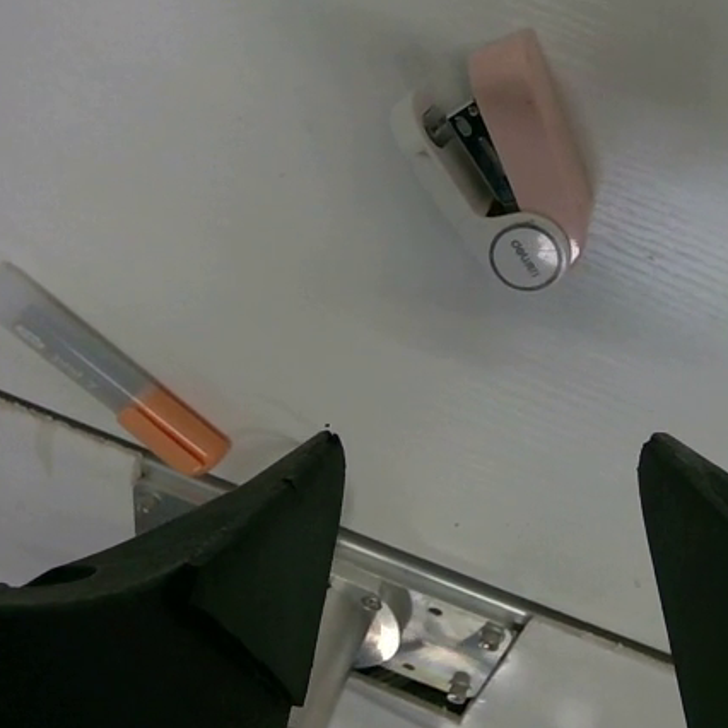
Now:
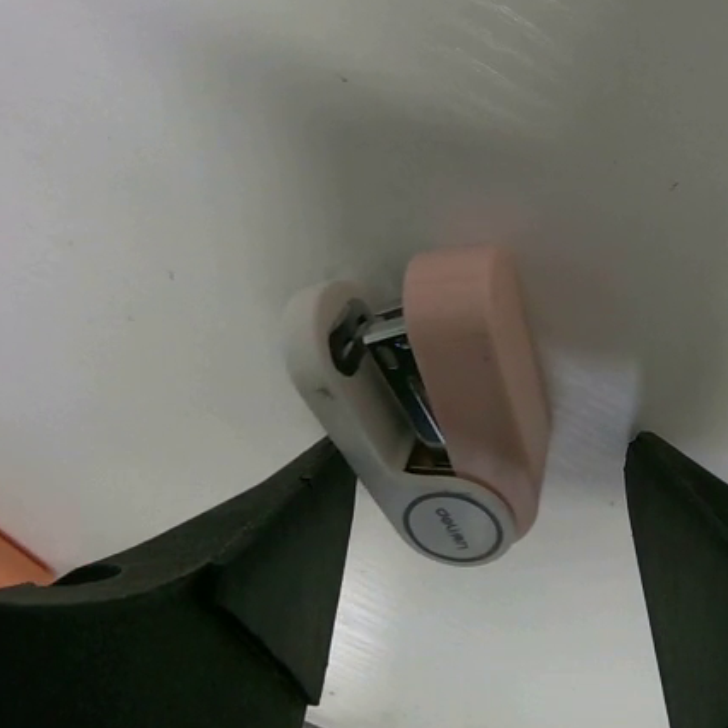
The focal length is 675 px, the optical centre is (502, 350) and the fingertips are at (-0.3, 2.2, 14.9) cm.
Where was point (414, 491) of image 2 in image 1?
[494, 228]
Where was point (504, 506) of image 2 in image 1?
[560, 231]
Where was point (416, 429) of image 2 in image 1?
[492, 188]
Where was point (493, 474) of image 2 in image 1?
[548, 205]
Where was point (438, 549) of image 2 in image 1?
[517, 281]
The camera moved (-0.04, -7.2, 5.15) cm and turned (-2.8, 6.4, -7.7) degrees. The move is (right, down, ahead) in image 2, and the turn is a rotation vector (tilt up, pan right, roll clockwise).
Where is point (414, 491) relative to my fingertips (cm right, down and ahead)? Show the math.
In image 1: (494, 228)
Lens distortion: small
Corrected for the turn = (494, 228) rotated by (2.8, -6.4, 7.7) degrees = (437, 188)
Shift in y = 188 − 491 = -303 px
Pixels from centre = 188 − 350 = -162 px
Depth = (focal length × move down − pixels from centre × move ahead) / shift = (675 × (-7.2) − (-162) × 5.15) / (-303) = (-4860 − (-834.3)) / (-303) = -4025.7 / (-303) = 13.3 cm
Right of the camera = (x − centre x) × depth / focal length = (414 − 502) × 13.3 / 675 = -1.7 cm
Down from the camera = (y − centre y) × depth / focal length = (491 − 350) × 13.3 / 675 = 2.8 cm
Offset = (right, down, depth) − fingertips = (-1.7, 2.8, 13.3) − (-0.3, 2.2, 14.9) = (-1.4, 0.6, -1.6) cm
If I closed now, would that point be between the fingertips? yes
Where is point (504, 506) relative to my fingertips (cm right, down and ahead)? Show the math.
In image 1: (560, 231)
Lens distortion: small
Corrected for the turn = (560, 231) rotated by (2.8, -6.4, 7.7) degrees = (503, 201)
Shift in y = 201 − 506 = -305 px
Pixels from centre = 201 − 350 = -149 px
Depth = (focal length × move down − pixels from centre × move ahead) / shift = (675 × (-7.2) − (-149) × 5.15) / (-305) = (-4860 − (-767.35)) / (-305) = -4092.65 / (-305) = 13.4 cm
Right of the camera = (x − centre x) × depth / focal length = (504 − 502) × 13.4 / 675 = 0.0 cm
Down from the camera = (y − centre y) × depth / focal length = (506 − 350) × 13.4 / 675 = 3.1 cm
Offset = (right, down, depth) − fingertips = (0.0, 3.1, 13.4) − (-0.3, 2.2, 14.9) = (0.3, 0.9, -1.5) cm
If I closed now, would that point be between the fingertips? yes
